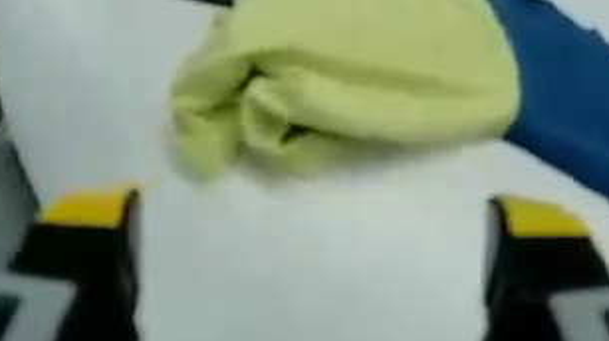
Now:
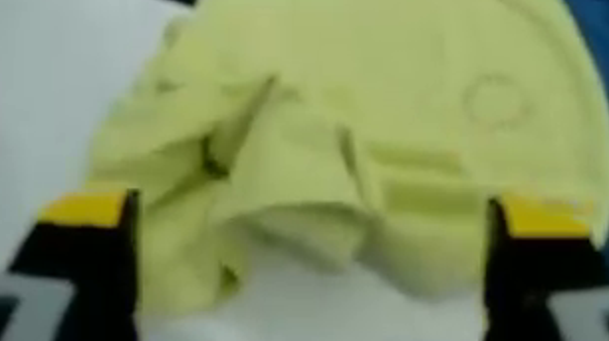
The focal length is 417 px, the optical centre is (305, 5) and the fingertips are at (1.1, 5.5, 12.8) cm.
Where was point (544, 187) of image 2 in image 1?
[470, 101]
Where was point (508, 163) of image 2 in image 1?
[448, 91]
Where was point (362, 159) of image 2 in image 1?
[347, 97]
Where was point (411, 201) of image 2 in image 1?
[388, 113]
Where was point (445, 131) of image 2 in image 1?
[407, 75]
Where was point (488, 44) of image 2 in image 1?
[435, 25]
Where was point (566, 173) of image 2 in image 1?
[484, 93]
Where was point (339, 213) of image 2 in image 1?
[332, 127]
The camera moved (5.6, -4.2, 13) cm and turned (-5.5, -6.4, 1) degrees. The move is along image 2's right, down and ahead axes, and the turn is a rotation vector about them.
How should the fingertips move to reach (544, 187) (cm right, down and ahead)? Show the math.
In image 1: (470, 101)
Lens distortion: too large to triangulate
Depth ≈ 13.8 cm
Right of the camera ≈ 9.7 cm
Down from the camera ≈ 7.4 cm
From the fingertips = (right, down, depth) − fingertips = (9.7, 7.4, 13.8) − (1.1, 5.5, 12.8) = (8.6, 1.9, 1.0) cm
Between the fingers? no
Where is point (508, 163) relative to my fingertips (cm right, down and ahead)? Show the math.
In image 1: (448, 91)
Lens distortion: too large to triangulate
Depth ≈ 15.5 cm
Right of the camera ≈ 8.7 cm
Down from the camera ≈ 6.8 cm
From the fingertips = (right, down, depth) − fingertips = (8.7, 6.8, 15.5) − (1.1, 5.5, 12.8) = (7.6, 1.3, 2.7) cm
Between the fingers? no
